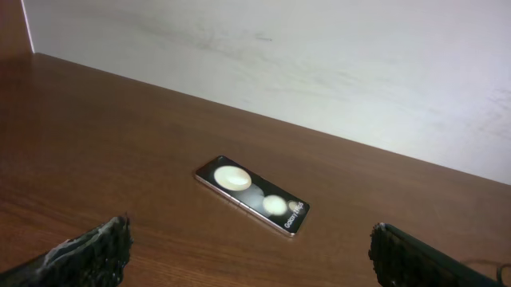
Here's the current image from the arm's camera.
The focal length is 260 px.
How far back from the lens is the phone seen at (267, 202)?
14.2 inches
